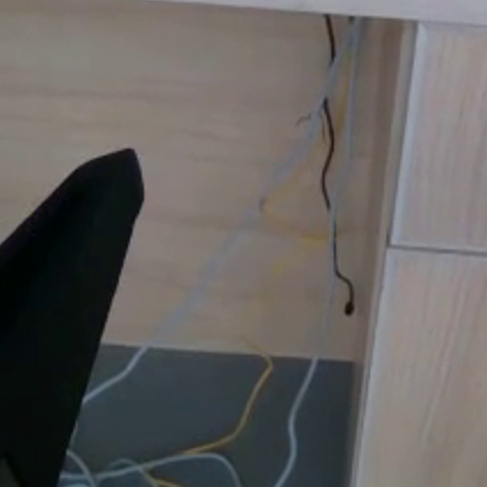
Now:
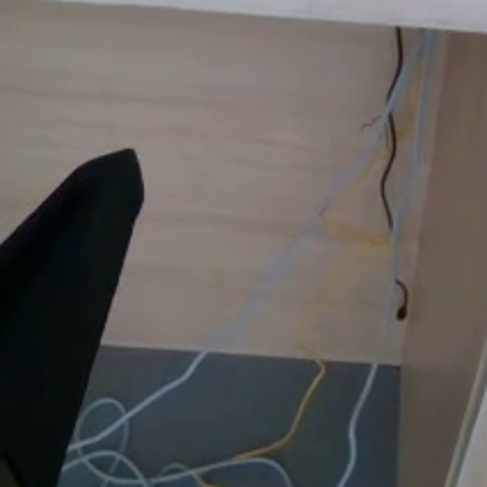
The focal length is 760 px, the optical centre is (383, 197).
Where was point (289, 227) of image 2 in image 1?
[233, 222]
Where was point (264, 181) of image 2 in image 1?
[206, 175]
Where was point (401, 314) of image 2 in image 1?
[348, 309]
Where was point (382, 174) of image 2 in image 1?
[322, 168]
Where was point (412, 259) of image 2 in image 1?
[357, 254]
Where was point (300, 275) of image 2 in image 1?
[247, 270]
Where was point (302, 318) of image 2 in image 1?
[252, 314]
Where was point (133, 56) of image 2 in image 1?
[69, 48]
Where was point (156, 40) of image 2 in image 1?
[91, 32]
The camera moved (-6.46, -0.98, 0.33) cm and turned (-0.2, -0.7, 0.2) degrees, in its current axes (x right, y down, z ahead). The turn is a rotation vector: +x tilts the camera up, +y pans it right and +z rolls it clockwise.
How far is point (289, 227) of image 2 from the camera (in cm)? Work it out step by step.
Match in image 1: (233, 222)
Lens distortion: small
Corrected for the turn = (233, 222) rotated by (0.2, 0.7, -0.2) degrees = (243, 220)
Shift in x = 243 − 289 = -46 px
Pixels from centre = 243 − 383 = -140 px
Depth = (focal length × move right − pixels from centre × move ahead) ÷ shift = (760 × (-6.46) − (-140) × 0.33) ÷ (-46) = (-4909.6 − (-46.2)) ÷ (-46) = -4863.4 ÷ (-46) = 105.7 cm
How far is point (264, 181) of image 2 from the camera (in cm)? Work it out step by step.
Match in image 1: (206, 175)
Lens distortion: small
Corrected for the turn = (206, 175) rotated by (0.2, 0.7, -0.2) degrees = (216, 173)
Shift in x = 216 − 264 = -48 px
Pixels from centre = 216 − 383 = -167 px
Depth = (focal length × move right − pixels from centre × move ahead) ÷ shift = (760 × (-6.46) − (-167) × 0.33) ÷ (-48) = (-4909.6 − (-55.11)) ÷ (-48) = -4854.49 ÷ (-48) = 101.1 cm
